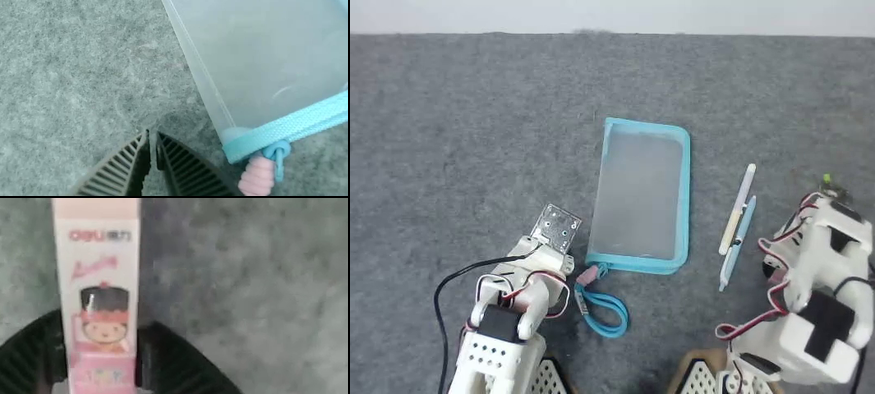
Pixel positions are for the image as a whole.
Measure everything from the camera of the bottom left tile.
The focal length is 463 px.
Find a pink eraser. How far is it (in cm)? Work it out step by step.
Pixel: (97, 272)
Edge pixels: (58, 280), (138, 280)
Size in the image = 138 - 58 = 80 px
Actual size: about 1.6 cm
Depth = focal length * actual size / size in the image = 463 * 1.6 / 80 = 9.3 cm
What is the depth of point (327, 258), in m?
0.11
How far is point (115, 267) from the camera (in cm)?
9.3
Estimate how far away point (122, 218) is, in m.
0.09
